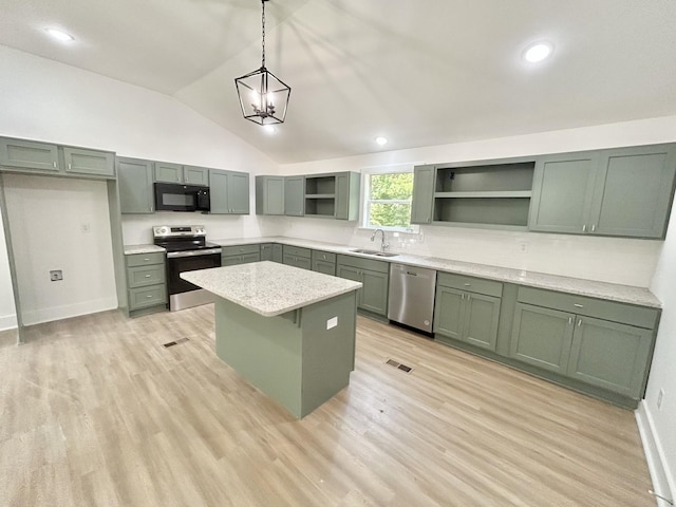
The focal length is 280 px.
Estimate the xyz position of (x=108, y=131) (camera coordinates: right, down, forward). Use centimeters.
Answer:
(-315, -167, 381)

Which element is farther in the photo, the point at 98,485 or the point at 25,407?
the point at 25,407

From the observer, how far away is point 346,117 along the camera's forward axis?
3697 mm

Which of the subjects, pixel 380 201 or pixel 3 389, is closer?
pixel 3 389

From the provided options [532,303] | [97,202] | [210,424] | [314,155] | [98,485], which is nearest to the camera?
[98,485]

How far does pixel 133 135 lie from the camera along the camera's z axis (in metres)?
4.04

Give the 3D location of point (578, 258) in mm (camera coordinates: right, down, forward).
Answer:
(2460, 49, 2846)

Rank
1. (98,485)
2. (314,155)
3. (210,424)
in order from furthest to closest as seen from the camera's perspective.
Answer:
(314,155)
(210,424)
(98,485)

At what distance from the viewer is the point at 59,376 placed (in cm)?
249

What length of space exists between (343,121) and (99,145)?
332 centimetres

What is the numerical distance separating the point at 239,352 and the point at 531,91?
3535 mm

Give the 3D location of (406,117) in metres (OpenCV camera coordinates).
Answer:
(0.82, -1.64, 3.36)

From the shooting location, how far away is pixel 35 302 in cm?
354

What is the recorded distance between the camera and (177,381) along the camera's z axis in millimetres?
2479

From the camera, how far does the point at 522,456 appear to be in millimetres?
1810

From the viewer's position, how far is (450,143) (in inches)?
144

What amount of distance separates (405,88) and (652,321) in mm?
2932

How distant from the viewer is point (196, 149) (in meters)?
4.73

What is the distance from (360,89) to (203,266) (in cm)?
336

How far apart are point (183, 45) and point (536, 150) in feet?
13.1

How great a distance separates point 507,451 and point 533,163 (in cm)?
271

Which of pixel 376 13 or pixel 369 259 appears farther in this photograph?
pixel 369 259

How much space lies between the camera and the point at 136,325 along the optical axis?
358 centimetres
